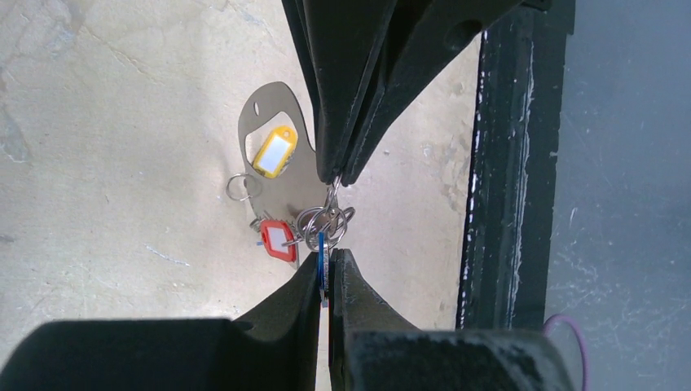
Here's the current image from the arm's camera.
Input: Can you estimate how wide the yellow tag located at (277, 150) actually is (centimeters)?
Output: approximately 2.3 centimeters
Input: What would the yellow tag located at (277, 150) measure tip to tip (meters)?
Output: approximately 0.046 meters
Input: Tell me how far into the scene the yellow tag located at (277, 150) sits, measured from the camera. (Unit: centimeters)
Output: approximately 28.9 centimeters
